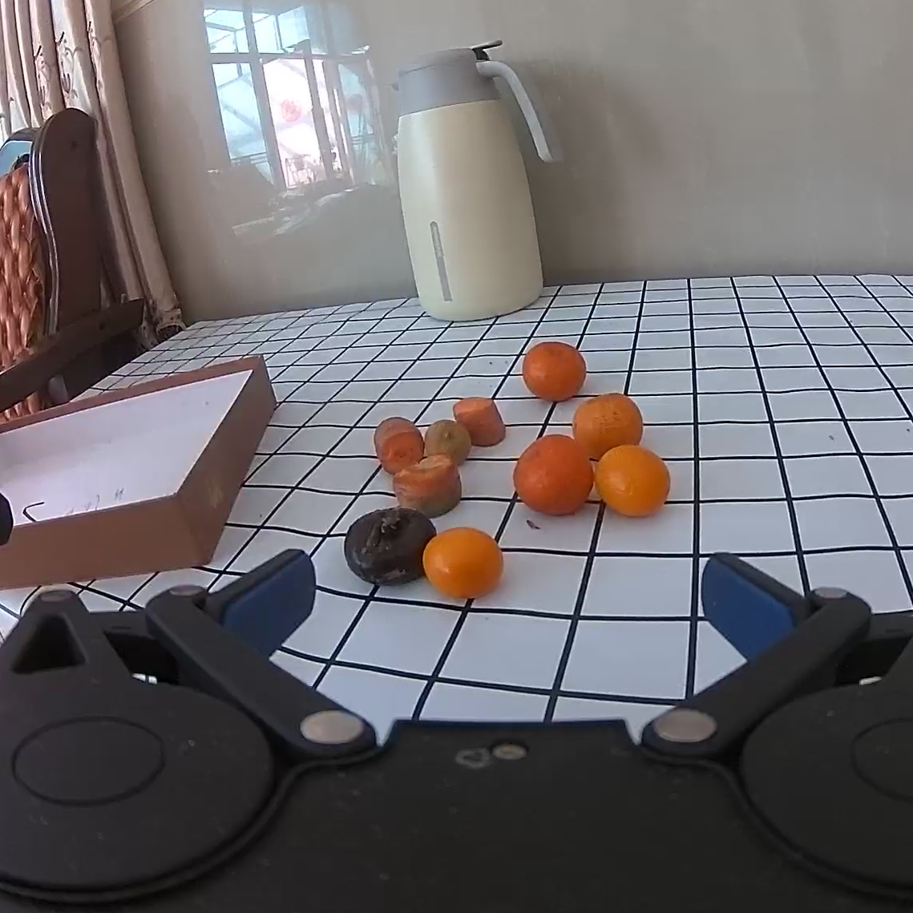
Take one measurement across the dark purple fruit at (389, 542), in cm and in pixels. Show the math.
Physical size ~ 3.5 cm
Opposite edges: (389, 508), (389, 584)
Apparent size = 584 - 508 = 76 px
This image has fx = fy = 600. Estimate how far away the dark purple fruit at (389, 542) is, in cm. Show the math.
Distance from the camera = focal length * physical size / apparent size = 600 * 3.5 / 76 = 27.6 cm
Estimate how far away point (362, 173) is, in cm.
69.1
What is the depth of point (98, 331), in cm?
70.6
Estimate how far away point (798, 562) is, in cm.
23.2
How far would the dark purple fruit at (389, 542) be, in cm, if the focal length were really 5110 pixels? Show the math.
Distance from the camera = focal length * physical size / apparent size = 5110 * 3.5 / 76 = 235.3 cm
